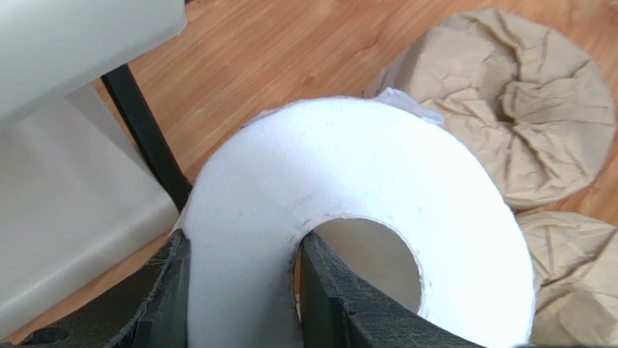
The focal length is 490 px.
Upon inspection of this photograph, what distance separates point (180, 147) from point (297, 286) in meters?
0.20

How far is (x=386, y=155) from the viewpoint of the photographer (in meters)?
0.14

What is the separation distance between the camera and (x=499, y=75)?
0.827ft

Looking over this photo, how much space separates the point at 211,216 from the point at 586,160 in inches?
7.56

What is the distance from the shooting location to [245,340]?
13.2 cm

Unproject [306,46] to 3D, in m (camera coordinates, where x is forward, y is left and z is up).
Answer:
(0.362, 0.003, 0.092)

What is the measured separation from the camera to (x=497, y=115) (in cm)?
26.0

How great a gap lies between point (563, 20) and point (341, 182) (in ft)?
1.23

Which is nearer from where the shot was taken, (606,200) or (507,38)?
(507,38)

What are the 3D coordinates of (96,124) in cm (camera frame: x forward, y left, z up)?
(28.1, 12.7, 2.9)

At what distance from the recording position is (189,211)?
0.13 metres

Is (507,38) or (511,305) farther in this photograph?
(507,38)

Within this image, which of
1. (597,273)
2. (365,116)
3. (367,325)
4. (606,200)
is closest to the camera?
(367,325)

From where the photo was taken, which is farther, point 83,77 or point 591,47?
point 591,47

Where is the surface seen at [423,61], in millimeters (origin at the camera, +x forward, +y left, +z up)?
(242, -53, 53)

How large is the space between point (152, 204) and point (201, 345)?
6.27 inches

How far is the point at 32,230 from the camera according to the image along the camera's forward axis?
25.4 cm

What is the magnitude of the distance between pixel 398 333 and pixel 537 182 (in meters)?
0.18

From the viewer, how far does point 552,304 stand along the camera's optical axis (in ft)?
0.75

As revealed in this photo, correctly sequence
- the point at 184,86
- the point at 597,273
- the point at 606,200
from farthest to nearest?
the point at 606,200
the point at 184,86
the point at 597,273

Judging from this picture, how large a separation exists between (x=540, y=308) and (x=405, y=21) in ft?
0.79

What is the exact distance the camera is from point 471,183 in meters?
0.15

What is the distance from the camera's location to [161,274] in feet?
0.34
